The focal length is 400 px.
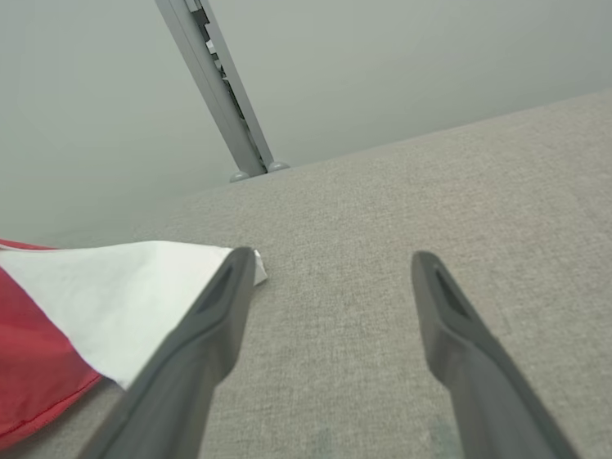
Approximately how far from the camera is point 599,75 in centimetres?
53.6

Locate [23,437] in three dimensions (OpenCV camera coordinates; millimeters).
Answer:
(-135, 99, 194)

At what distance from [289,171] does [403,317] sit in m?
0.226

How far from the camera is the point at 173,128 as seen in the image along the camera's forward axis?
0.655 m

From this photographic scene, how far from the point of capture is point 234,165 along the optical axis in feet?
2.253

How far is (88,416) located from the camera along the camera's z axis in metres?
0.210

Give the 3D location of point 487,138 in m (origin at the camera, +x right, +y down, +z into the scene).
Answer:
(0.144, -0.073, 0.310)

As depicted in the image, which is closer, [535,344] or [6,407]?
[535,344]

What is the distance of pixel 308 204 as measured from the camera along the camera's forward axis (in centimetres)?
30.4

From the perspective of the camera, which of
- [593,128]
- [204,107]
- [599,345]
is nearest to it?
[599,345]

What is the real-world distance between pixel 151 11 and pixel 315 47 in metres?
0.226

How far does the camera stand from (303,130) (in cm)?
64.3

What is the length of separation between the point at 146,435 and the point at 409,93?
603mm

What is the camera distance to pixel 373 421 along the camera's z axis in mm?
153

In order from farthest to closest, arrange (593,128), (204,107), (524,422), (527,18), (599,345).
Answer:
(204,107) > (527,18) > (593,128) > (599,345) > (524,422)

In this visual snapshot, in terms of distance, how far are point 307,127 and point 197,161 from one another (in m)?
0.195

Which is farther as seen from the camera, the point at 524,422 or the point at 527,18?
the point at 527,18

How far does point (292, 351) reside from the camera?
19.3 cm

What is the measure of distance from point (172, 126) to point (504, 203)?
55.7 centimetres

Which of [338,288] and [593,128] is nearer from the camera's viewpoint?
[338,288]

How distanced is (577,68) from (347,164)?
42.8 centimetres

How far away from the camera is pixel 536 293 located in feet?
0.569

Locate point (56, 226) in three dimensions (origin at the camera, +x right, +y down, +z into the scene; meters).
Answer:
(-0.474, -0.006, 0.790)
